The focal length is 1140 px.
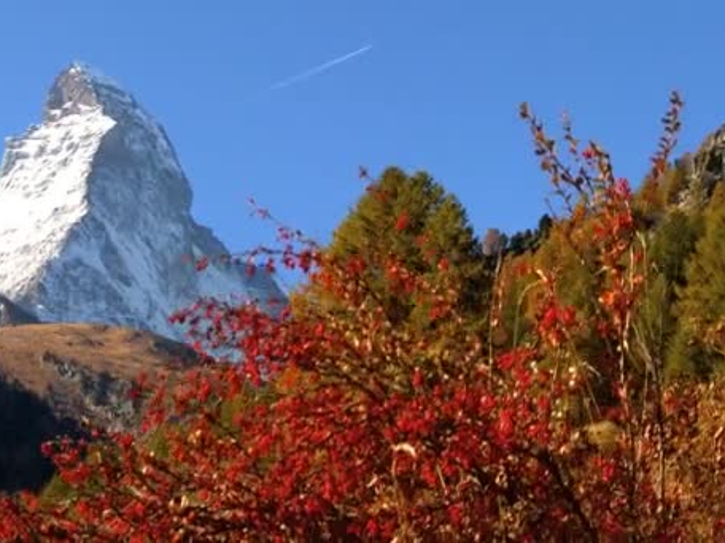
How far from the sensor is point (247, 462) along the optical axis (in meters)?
5.78

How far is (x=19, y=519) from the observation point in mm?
5770

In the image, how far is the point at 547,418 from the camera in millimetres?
4755

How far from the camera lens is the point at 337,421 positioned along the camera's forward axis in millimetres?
4987

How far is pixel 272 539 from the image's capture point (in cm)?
498

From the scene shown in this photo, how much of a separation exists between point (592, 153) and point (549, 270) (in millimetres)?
653

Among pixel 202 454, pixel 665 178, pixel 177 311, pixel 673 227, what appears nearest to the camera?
pixel 665 178

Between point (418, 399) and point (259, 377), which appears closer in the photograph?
point (418, 399)

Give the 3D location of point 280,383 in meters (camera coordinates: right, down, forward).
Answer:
(-0.43, 0.58, 5.93)

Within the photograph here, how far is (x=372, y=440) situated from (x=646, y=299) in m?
1.31

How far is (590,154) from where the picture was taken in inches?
167

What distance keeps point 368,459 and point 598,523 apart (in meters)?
1.04

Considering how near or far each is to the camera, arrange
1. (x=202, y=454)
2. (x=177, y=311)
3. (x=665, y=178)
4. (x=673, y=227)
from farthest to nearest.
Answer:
(x=673, y=227) > (x=177, y=311) > (x=202, y=454) > (x=665, y=178)

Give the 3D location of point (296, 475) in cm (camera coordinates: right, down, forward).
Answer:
(-30, 94, 524)

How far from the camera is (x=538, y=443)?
14.1 ft

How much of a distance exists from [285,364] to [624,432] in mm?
1821

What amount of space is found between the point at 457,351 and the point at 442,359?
0.19 m

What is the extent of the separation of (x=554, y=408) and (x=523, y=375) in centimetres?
19

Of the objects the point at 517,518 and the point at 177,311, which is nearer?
the point at 517,518

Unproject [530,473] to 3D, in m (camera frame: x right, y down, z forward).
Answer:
(0.66, 0.80, 4.49)

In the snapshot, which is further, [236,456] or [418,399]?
[236,456]

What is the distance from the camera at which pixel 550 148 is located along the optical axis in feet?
14.1

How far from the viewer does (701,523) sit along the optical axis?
517 cm
